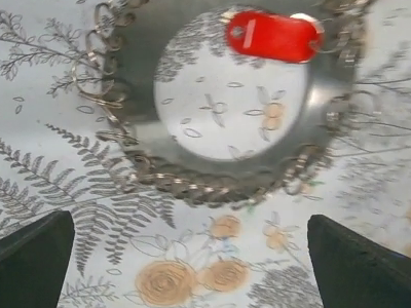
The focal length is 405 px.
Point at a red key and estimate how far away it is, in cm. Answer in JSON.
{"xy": [272, 34], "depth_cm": 20.7}
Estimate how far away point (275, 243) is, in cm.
27.2
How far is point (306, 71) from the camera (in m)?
0.223
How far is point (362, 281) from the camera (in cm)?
10.1
